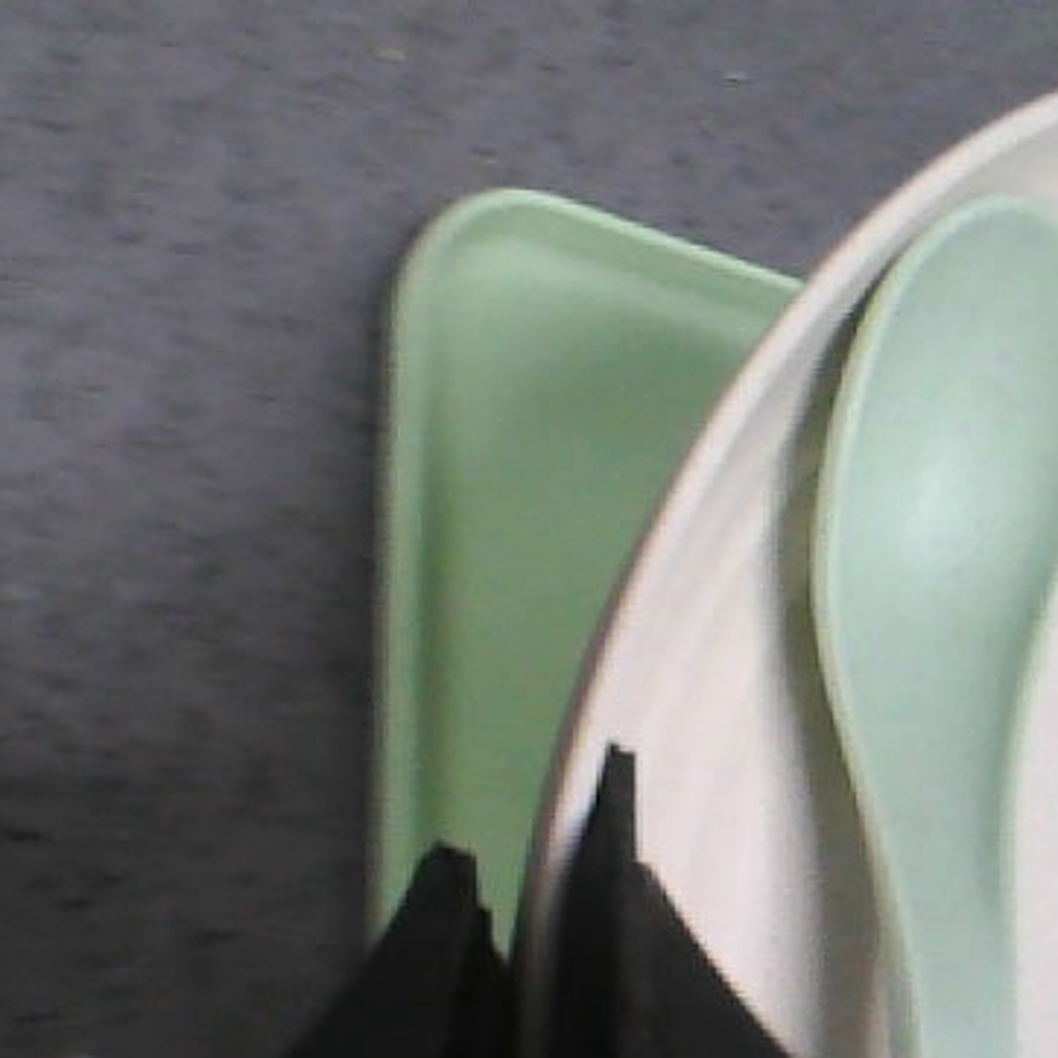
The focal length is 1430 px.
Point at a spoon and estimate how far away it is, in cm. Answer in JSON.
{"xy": [968, 422], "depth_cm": 16.3}
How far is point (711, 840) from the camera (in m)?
0.153
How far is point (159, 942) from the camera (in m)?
0.214
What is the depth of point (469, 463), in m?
0.268
